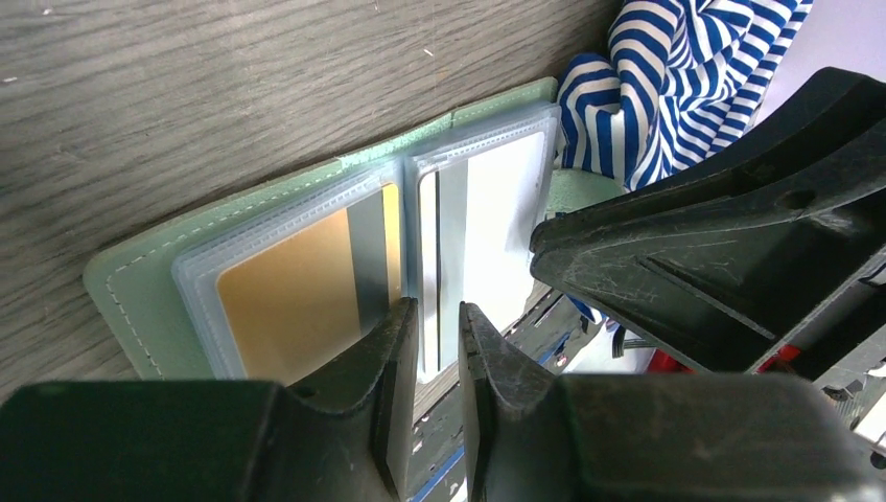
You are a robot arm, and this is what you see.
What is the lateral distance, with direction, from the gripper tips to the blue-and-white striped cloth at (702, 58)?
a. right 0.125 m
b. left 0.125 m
a. right 0.125 m
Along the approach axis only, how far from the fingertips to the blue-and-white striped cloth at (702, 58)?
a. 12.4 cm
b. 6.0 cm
a. 12.4 cm
